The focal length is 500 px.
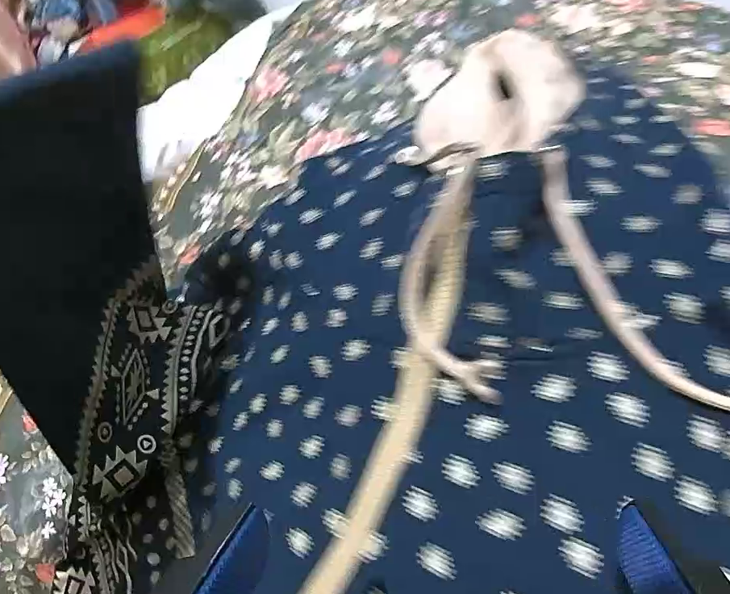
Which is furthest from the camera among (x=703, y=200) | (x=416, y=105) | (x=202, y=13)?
(x=202, y=13)

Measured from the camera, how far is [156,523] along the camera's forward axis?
269mm

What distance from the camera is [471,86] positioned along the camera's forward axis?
0.305 m

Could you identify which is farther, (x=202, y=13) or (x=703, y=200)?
(x=202, y=13)

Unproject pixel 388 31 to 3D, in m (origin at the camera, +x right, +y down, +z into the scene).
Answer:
(0.015, -0.302, 0.507)

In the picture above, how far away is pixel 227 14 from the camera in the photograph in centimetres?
143.2

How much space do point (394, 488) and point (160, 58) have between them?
1.565 metres

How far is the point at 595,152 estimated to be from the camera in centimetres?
22.8

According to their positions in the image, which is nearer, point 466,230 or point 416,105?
point 466,230

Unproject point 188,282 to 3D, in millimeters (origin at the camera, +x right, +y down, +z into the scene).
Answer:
(-132, -14, 354)

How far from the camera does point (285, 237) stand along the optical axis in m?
0.298

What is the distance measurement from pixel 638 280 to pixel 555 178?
6.3 centimetres

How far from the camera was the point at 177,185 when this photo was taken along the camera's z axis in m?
0.505

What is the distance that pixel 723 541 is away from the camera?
121mm

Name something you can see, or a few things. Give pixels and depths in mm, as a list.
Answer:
- navy patterned garment [597,324]: 185 mm
- beige pouch [501,91]: 286 mm

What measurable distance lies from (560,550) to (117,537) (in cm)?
27.6

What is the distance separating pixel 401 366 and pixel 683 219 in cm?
14.6

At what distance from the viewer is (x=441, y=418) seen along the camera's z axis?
7.84 inches
